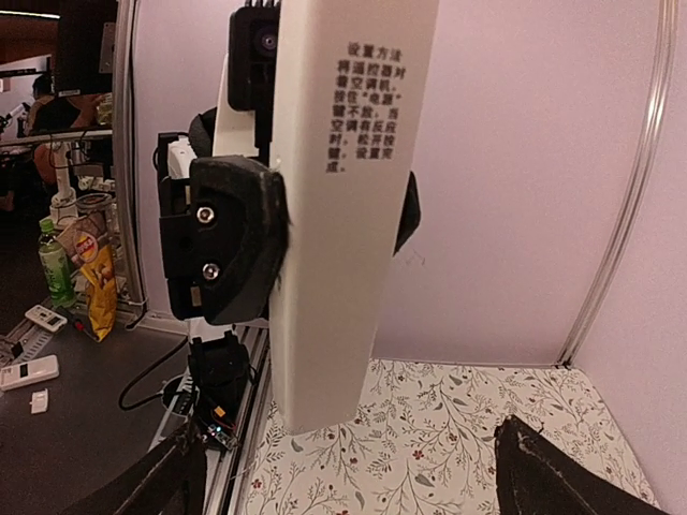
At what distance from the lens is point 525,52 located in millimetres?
518

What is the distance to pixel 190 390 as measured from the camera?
56.9 centimetres

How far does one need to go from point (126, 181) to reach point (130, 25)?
0.949ft

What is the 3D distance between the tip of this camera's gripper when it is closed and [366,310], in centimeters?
3.8

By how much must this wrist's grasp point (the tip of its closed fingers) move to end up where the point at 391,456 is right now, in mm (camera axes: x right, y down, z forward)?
(70, 261, 415)

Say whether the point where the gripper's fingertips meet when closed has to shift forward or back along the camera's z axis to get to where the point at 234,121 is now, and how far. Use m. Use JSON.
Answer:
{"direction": "forward", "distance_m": 0.068}

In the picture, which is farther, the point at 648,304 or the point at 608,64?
the point at 648,304

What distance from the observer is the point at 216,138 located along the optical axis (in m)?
0.164

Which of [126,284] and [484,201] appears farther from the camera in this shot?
[126,284]

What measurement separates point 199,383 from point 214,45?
0.534m

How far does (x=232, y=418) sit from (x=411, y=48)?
58.1cm

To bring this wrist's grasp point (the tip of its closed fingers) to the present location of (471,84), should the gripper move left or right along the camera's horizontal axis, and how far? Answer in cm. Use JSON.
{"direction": "right", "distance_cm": 21.3}

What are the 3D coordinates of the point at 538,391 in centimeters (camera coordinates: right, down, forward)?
(40.7, 28.6, 66.2)

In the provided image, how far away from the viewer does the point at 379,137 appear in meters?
0.073

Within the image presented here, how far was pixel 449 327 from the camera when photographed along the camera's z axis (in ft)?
2.488

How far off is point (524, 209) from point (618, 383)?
0.434m

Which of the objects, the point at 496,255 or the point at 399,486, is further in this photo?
the point at 496,255

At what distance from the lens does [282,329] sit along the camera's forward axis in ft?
0.318

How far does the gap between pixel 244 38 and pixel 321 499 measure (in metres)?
0.520

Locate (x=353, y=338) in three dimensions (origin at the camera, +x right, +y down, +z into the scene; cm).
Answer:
(0.2, 2.4, 10.2)

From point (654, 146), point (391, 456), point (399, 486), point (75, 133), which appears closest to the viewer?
point (399, 486)

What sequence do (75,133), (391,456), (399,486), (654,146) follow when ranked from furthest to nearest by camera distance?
(75,133), (654,146), (391,456), (399,486)

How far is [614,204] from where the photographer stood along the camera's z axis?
63.0cm

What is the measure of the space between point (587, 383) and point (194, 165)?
892mm

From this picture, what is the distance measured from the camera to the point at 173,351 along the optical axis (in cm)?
64.0

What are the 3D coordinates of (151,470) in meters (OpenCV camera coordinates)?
(-0.044, 0.049, 0.065)

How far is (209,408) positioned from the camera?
51.3 centimetres
